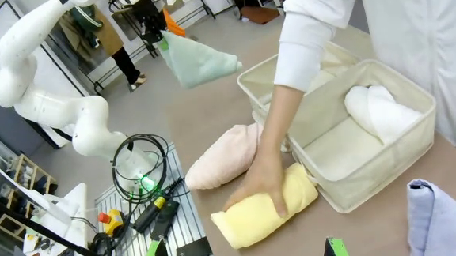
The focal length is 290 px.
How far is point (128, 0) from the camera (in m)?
0.551
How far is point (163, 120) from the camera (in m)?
2.806
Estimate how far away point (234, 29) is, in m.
3.392
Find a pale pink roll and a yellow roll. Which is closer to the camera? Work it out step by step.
Pale pink roll: at (228, 158), depth ≈ 69.9 cm
Yellow roll: at (251, 220), depth ≈ 57.2 cm
Depths: 57.2 < 69.9
Answer: yellow roll
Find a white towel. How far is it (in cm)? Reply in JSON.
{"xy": [372, 107], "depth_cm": 58.9}
